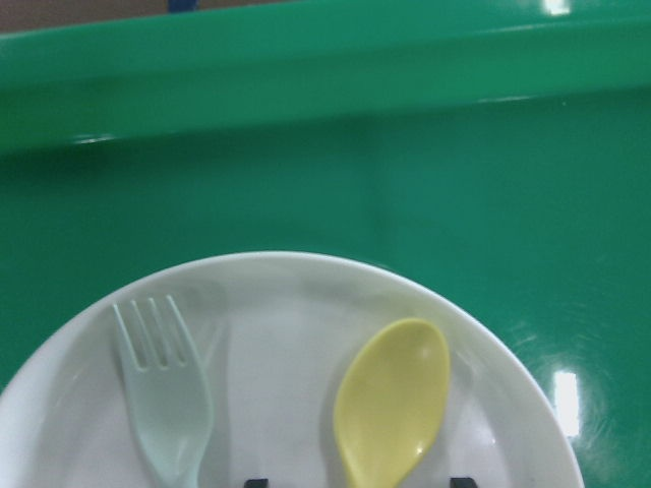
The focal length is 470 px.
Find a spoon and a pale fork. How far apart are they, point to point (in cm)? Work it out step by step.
Spoon: pixel (395, 401), depth: about 14.7 cm
Pale fork: pixel (164, 407), depth: about 14.6 cm
Difference across the image: about 7.2 cm
Depth difference = 14.7 - 14.6 = 0.1 cm
Total distance = sqrt(difference across the image^2 + depth difference^2) = sqrt(7.2^2 + 0.1^2) = 7.2 cm
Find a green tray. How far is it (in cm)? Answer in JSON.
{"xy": [304, 172], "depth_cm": 15.3}
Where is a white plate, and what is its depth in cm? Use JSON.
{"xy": [294, 295], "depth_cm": 14.9}
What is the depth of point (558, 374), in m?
0.16
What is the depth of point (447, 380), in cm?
14.7
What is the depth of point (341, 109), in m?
0.15
